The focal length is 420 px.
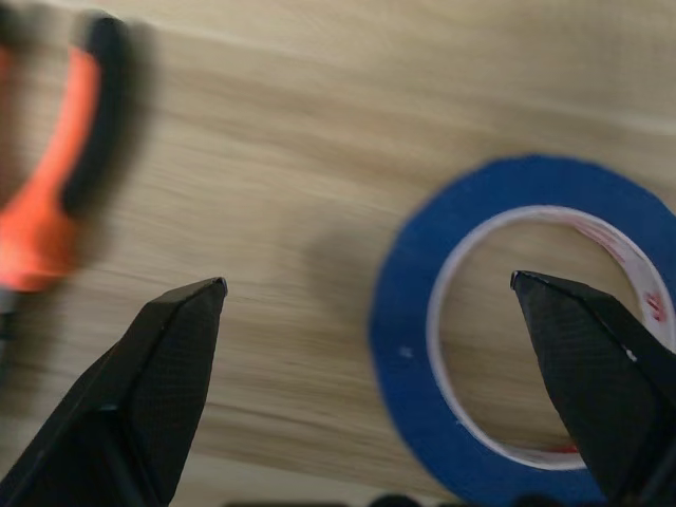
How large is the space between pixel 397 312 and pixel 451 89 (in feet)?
0.270

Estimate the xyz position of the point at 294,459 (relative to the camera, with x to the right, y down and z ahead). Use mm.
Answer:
(-12, 65, 130)

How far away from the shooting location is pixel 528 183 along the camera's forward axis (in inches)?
5.72

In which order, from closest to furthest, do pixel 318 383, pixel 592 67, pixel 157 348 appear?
1. pixel 157 348
2. pixel 318 383
3. pixel 592 67

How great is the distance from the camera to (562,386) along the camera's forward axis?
0.277 feet

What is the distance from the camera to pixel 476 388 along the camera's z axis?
0.132 meters

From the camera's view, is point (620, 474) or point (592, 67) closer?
point (620, 474)

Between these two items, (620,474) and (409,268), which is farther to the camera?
(409,268)

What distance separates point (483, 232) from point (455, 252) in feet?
0.041

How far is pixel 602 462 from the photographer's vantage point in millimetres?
73

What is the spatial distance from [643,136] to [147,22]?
0.596ft

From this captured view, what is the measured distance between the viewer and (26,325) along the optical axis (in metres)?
0.130

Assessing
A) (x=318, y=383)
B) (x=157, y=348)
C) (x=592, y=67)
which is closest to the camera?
(x=157, y=348)

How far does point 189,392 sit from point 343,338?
0.064 meters

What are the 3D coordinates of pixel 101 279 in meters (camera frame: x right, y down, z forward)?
(-0.075, 0.008, 0.133)

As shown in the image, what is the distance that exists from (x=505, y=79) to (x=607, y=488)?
0.434 feet

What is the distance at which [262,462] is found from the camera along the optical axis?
13.0 centimetres

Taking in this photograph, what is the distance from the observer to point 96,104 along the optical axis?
13.6cm

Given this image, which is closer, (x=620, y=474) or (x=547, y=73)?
(x=620, y=474)

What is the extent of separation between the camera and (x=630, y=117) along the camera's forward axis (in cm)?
15.1

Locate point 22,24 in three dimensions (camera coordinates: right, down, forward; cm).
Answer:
(-10.7, -7.9, 14.1)

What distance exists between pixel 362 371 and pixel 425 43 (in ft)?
0.387

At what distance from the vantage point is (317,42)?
0.148 metres
